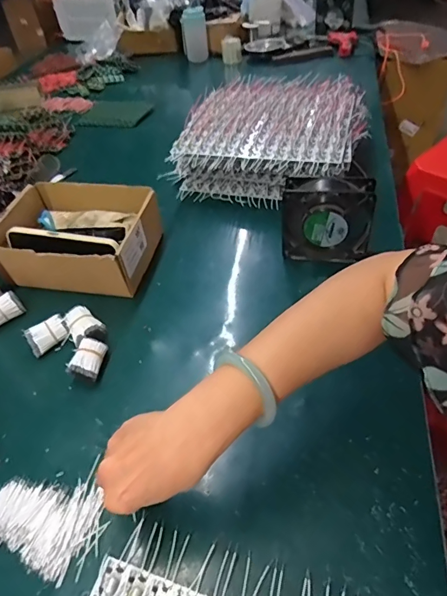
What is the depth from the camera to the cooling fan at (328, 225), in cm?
58.9
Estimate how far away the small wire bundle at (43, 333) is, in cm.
54.4
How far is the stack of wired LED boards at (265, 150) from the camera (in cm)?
81.1
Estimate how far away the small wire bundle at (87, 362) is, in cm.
50.9
